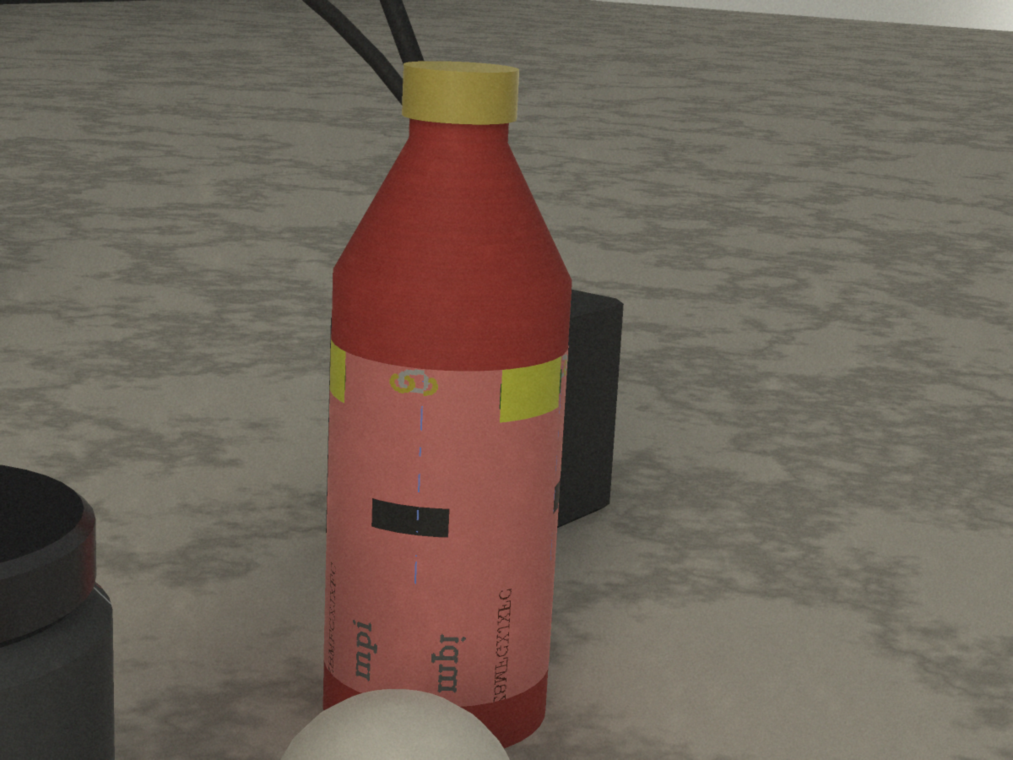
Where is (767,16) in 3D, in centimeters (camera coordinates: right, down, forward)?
(71.1, -99.0, 456.5)

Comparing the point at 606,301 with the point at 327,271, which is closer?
the point at 606,301

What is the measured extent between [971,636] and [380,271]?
0.248 metres

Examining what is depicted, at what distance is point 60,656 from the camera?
28.6cm

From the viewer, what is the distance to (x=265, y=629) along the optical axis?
20.70 inches

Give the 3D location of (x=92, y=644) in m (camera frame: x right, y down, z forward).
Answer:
(-0.073, 0.046, 0.294)

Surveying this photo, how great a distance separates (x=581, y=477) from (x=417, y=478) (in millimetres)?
206

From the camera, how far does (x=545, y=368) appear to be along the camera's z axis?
0.435 meters

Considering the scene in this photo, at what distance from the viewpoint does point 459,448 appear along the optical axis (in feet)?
1.405

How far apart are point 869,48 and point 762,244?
2.376 meters

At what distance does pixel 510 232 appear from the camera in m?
0.427

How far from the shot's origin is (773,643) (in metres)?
0.535

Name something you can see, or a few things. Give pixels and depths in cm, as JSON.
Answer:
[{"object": "bottle", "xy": [447, 416], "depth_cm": 42.6}]

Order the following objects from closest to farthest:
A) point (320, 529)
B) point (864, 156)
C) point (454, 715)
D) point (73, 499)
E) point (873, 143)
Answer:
point (73, 499), point (454, 715), point (320, 529), point (864, 156), point (873, 143)

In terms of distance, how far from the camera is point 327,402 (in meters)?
0.772

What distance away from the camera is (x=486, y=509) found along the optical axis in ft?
1.426

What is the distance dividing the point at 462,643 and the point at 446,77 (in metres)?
0.147

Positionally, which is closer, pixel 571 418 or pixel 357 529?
pixel 357 529
